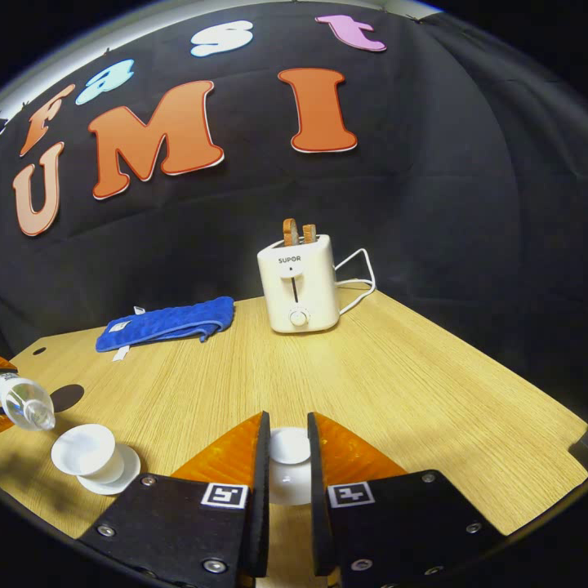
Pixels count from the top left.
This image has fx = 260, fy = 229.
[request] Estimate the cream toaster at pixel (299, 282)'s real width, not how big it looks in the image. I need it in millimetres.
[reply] Approximately 120 mm
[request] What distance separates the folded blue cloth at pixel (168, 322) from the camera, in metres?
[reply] Approximately 0.539 m
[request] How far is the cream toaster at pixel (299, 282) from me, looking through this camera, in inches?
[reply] Approximately 16.3 in
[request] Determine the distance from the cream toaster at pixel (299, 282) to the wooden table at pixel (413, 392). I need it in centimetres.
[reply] Approximately 25.2 cm
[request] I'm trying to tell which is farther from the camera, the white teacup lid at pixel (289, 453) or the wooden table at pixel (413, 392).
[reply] The wooden table
